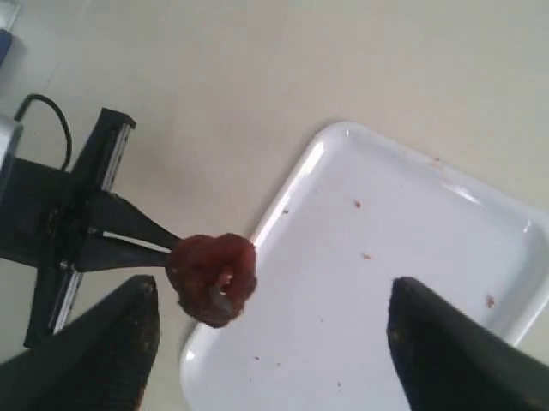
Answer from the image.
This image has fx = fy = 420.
- fingertip approach distance the tray @ <369, 211> (mm): 173
- the tray @ <369, 211> side-to-side offset relative to the gripper (mm; use signs: + is right): 71
